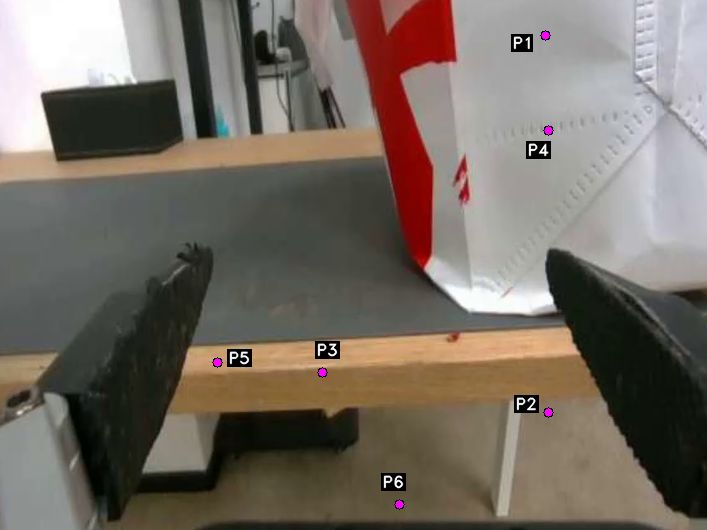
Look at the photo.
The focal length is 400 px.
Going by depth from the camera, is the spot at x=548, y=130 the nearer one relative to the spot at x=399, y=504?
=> yes
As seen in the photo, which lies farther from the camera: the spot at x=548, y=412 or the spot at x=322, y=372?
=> the spot at x=548, y=412
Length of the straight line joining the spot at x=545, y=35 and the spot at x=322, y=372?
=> 20 cm
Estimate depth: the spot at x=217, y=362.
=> 26 cm
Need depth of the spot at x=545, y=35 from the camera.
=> 23 cm
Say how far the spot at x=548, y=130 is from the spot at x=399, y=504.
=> 102 cm
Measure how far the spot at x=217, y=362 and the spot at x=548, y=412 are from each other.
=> 129 cm
